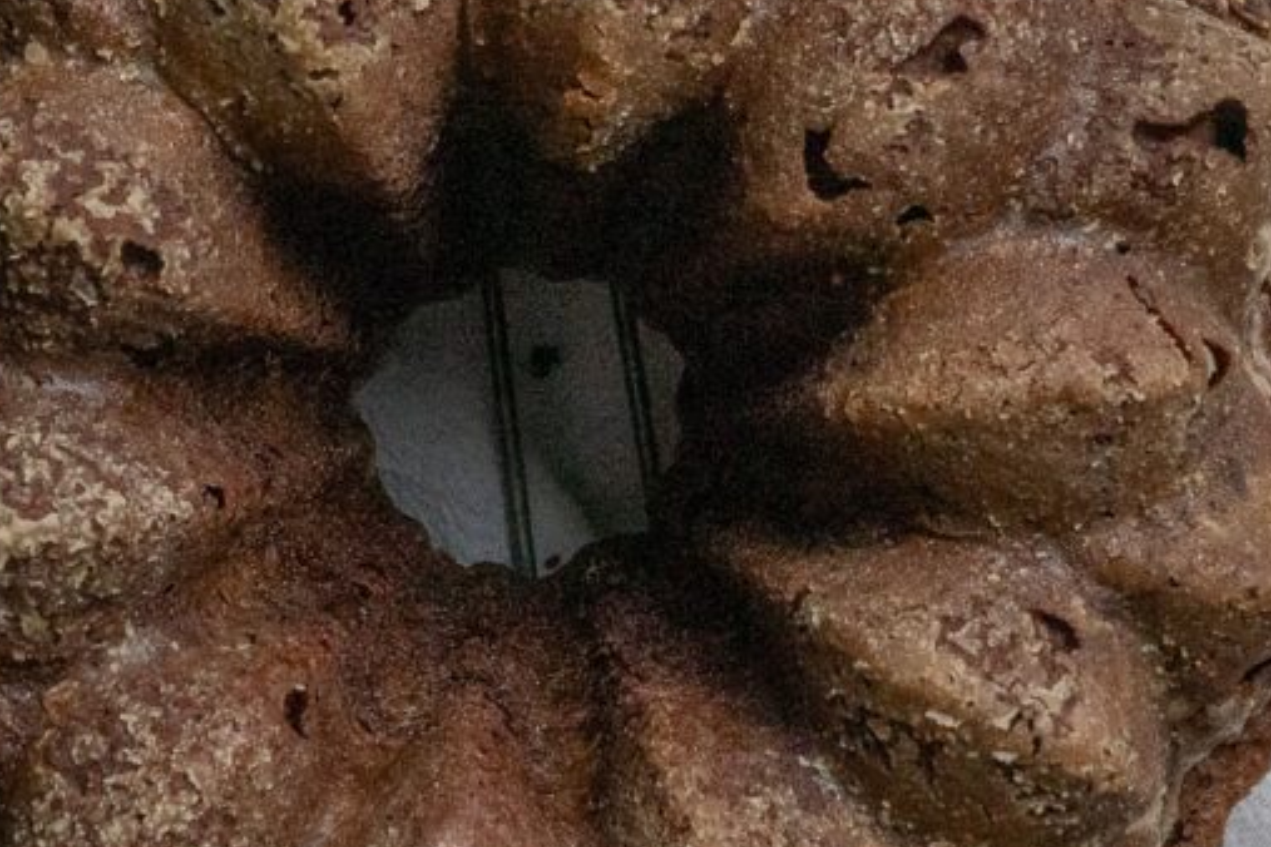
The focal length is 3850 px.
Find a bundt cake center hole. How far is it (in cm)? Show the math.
Location: (520, 419)
Opposite edges: (374, 437), (678, 394)
Size in the image = √((678 - 374)² + (437 - 394)²) = 307 px
Actual size ≈ 4.9 cm
Depth = focal length · actual size / size in the image = 3850 · 4.9 / 307 = 61.4 cm
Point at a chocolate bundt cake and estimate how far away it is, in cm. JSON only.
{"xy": [831, 530], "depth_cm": 52.0}
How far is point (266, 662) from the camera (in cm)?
51.8
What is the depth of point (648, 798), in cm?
51.2
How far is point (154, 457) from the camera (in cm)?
51.2
